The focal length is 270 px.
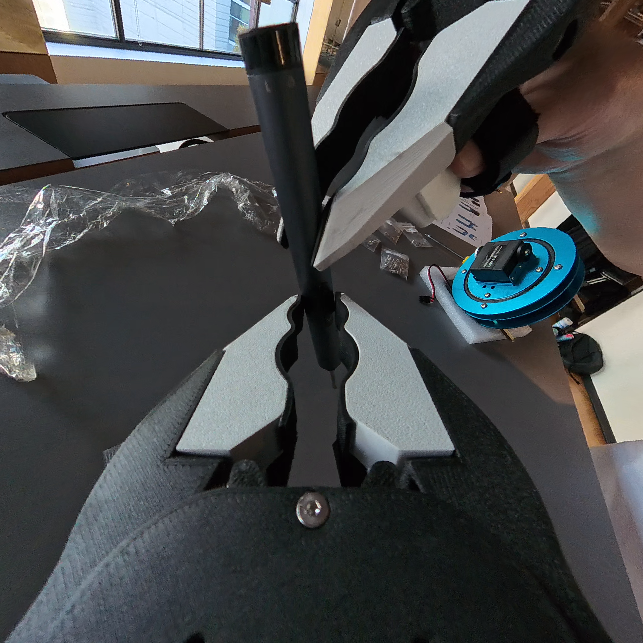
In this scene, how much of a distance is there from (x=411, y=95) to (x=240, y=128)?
0.490 m

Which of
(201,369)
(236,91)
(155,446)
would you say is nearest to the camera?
(155,446)

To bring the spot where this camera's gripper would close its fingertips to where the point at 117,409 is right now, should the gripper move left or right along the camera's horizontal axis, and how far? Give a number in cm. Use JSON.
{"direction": "left", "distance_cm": 11.7}

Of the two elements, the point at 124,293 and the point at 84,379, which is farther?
the point at 124,293

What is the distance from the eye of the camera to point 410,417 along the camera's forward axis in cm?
7.1

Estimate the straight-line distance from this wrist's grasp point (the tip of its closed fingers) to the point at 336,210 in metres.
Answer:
0.059

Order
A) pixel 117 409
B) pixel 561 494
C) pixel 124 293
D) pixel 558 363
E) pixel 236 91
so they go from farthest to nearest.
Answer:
pixel 236 91, pixel 558 363, pixel 561 494, pixel 124 293, pixel 117 409

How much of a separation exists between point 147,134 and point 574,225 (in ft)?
11.749

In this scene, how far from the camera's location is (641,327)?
2329 mm

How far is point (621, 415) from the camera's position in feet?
6.750

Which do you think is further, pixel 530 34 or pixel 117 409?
pixel 117 409

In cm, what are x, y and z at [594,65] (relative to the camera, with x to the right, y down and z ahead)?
(10.2, -9.5, 10.1)

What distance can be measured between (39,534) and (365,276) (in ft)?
1.010

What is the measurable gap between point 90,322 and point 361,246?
0.966ft

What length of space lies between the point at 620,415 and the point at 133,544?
10.303 feet

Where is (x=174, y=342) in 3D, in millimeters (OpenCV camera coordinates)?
(-104, 15, 192)

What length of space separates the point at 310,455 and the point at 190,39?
17.247 feet

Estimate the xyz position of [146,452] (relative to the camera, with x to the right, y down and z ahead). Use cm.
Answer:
(-4.1, 3.1, 6.4)

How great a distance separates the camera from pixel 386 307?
0.984 feet

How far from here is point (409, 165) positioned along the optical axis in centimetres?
9.1

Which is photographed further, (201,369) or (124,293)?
(124,293)

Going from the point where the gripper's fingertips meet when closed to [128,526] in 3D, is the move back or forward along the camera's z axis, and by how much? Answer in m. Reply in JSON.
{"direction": "back", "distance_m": 0.101}

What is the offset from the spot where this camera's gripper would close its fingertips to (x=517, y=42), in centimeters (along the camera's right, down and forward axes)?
(5.7, -6.6, -7.5)

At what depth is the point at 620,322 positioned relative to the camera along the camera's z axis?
98.62 inches

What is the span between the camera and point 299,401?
19.7cm

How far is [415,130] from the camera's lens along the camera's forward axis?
0.090 metres

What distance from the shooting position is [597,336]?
2629 millimetres
